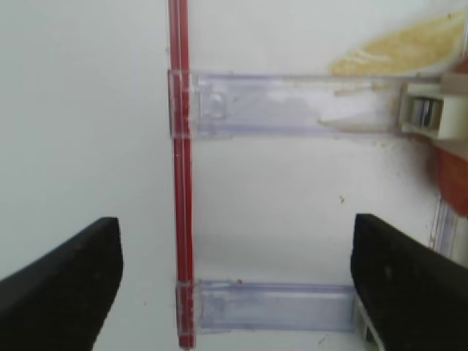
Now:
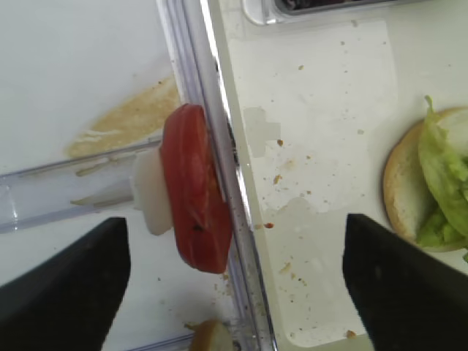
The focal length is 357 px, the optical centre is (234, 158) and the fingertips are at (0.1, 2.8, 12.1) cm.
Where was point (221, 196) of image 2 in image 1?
out of view
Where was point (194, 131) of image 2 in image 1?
out of view
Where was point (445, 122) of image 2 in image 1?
out of view
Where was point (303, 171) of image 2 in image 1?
out of view
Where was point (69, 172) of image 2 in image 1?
[327, 89]
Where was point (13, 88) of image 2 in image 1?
out of view
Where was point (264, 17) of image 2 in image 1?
out of view
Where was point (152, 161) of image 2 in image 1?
out of view
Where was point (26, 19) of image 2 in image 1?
out of view
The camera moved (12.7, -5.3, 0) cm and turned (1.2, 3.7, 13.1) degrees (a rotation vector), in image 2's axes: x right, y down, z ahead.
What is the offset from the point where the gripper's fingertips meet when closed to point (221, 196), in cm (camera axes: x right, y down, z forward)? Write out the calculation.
In image 1: out of view, so can't triangulate
Depth by eye ≈ 18.8 cm
Right of the camera = (x − centre x) × depth ÷ focal length = (221 − 234) × 18.8 ÷ 357 = -0.7 cm
Down from the camera = (y − centre y) × depth ÷ focal length = (196 − 158) × 18.8 ÷ 357 = 2.0 cm
Offset = (right, down, depth) − fingertips = (-0.7, 2.0, 18.8) − (0.1, 2.8, 12.1) = (-0.8, -0.8, 6.7) cm
Is that point where the fingertips would close? no
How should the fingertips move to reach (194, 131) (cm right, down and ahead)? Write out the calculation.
In image 1: out of view, so can't triangulate
Depth by eye ≈ 15.8 cm
Right of the camera = (x − centre x) × depth ÷ focal length = (194 − 234) × 15.8 ÷ 357 = -1.8 cm
Down from the camera = (y − centre y) × depth ÷ focal length = (131 − 158) × 15.8 ÷ 357 = -1.2 cm
Offset = (right, down, depth) − fingertips = (-1.8, -1.2, 15.8) − (0.1, 2.8, 12.1) = (-1.9, -4.0, 3.7) cm
Is that point where the fingertips would close? no
